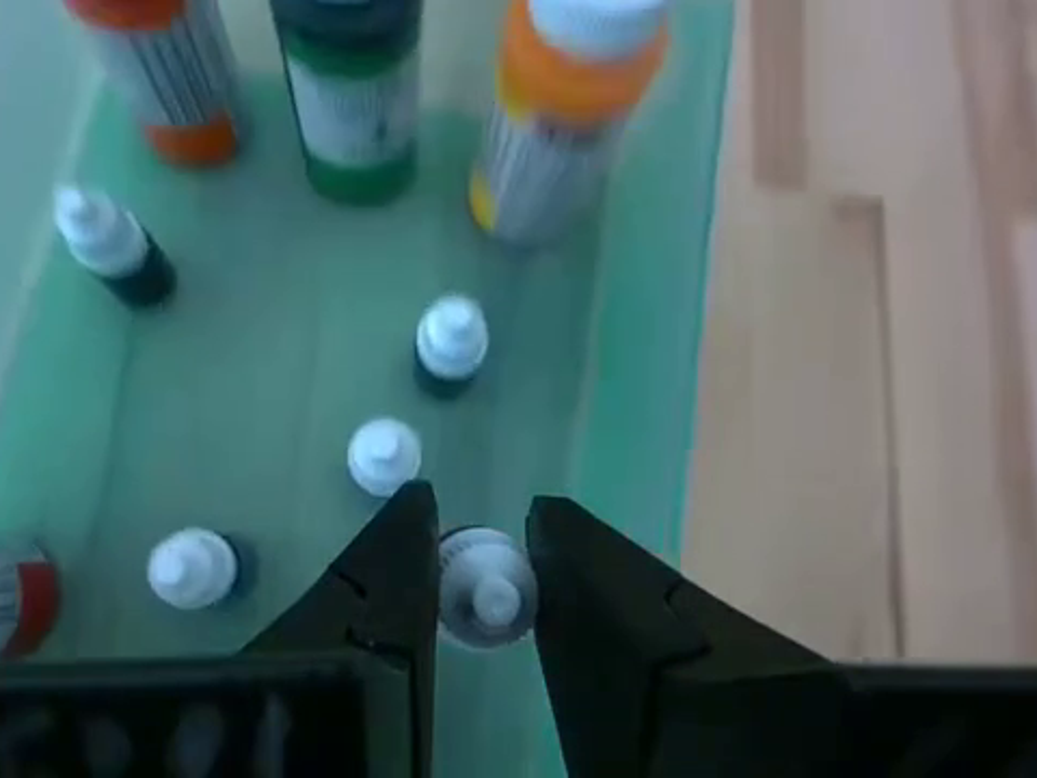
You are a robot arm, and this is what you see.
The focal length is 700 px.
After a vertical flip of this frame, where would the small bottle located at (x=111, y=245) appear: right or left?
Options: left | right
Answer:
left
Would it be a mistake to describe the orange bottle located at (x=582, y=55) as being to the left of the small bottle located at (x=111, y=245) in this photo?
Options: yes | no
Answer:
yes
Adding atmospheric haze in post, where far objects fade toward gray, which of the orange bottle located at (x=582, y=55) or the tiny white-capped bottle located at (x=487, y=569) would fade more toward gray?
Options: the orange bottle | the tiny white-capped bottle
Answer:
the orange bottle
